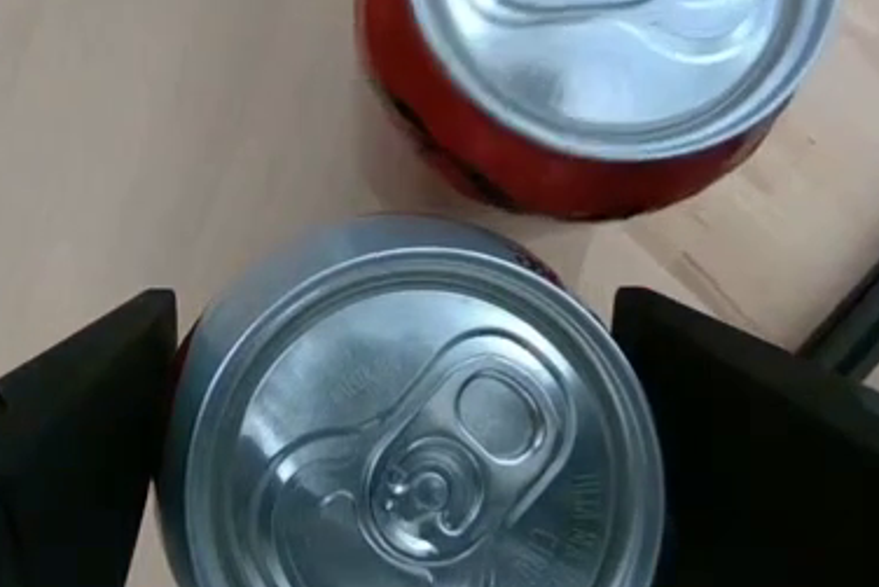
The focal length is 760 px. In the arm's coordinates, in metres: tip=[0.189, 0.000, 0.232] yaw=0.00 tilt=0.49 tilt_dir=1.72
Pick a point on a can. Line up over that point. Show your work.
Can: pixel (414, 461)
Where the gripper would land: (404, 316)
Gap right in the image ≈ 0.000 m
Gap up in the image ≈ -0.014 m
Image right, in the arm's axes = (cos(yaw), sin(yaw)) = (cos(0.00), sin(0.00)) = (1.000, 0.000)
Image up, in the arm's axes = (-sin(yaw), cos(yaw)) = (0.000, 1.000)
Move = gap right * image right + gap up * image up = 0.000 * (1.000, 0.000) + (-0.014) * (0.000, 1.000) = (0.000, -0.014) m
New position = tip + move = (0.189, 0.000) + (0.000, -0.014) = (0.189, -0.014) m
Distance to move = sqrt(0.000^2 + (-0.014)^2) = 0.014 m
Lined up to begin with (within 0.02 m)? 0.014 < 0.02, so yes
